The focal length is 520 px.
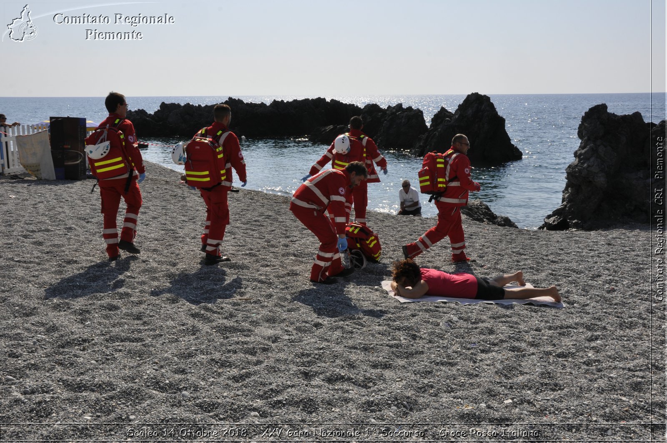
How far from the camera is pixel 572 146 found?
162 ft

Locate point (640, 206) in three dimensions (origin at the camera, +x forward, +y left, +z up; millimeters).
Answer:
(12977, -7671, 365)

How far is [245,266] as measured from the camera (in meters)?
7.50

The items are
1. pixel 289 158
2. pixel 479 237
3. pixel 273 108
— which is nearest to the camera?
pixel 479 237

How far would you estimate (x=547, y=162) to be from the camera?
38.7 meters

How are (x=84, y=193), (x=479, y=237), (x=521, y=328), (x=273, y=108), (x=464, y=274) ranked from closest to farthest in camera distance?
1. (x=521, y=328)
2. (x=464, y=274)
3. (x=479, y=237)
4. (x=84, y=193)
5. (x=273, y=108)

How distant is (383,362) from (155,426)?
6.37 ft

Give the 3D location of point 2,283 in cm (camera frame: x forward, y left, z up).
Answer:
(602, 384, -72)

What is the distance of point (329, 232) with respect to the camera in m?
6.73

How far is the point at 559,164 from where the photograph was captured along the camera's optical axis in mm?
37219

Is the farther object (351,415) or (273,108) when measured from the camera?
(273,108)

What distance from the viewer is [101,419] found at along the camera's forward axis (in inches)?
139

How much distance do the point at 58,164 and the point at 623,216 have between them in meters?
15.1

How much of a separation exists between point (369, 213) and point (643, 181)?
23.0 ft

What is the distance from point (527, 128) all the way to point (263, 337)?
2975 inches

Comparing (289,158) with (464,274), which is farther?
(289,158)

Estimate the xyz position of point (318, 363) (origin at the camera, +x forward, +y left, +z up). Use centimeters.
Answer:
(447, 13, -122)

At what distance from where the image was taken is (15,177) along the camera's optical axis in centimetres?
1443

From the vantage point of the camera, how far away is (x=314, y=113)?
2493 inches

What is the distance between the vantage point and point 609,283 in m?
7.14

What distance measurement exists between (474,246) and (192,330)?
6.05 metres

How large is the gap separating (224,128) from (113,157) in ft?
5.17
